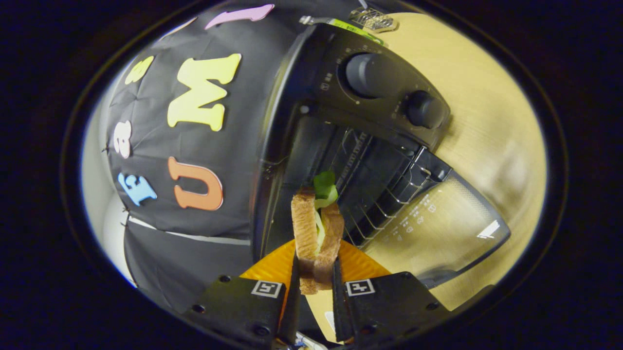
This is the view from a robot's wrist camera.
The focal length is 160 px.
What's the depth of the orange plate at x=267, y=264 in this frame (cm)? ~9.0 cm
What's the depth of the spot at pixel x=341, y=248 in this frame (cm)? ~11.2 cm
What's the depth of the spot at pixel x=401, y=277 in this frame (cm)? ~5.8 cm
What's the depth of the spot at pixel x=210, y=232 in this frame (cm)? ~70.6 cm
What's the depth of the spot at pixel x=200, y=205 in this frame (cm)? ~61.3 cm
